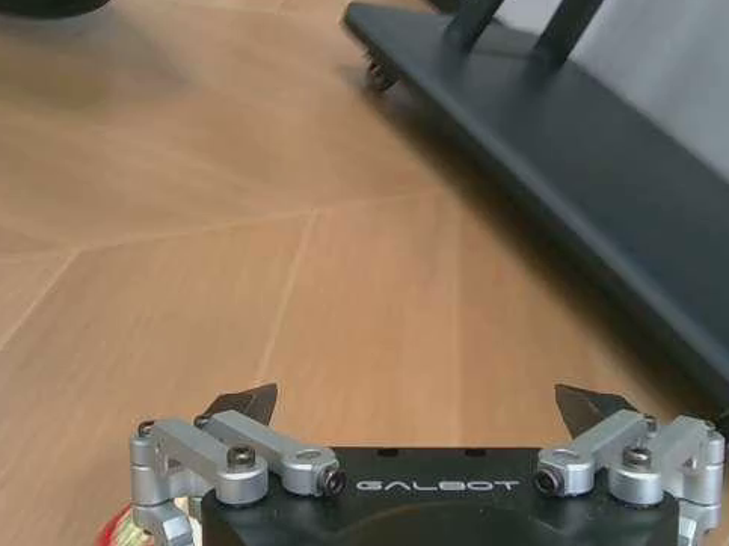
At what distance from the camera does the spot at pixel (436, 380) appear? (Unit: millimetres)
436 mm
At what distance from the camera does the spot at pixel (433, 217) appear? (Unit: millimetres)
594 mm
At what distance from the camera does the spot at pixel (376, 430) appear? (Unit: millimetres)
385 mm
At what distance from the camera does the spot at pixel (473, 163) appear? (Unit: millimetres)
716 mm
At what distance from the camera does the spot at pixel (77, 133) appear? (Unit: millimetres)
482 mm
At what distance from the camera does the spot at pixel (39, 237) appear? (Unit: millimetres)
395 mm
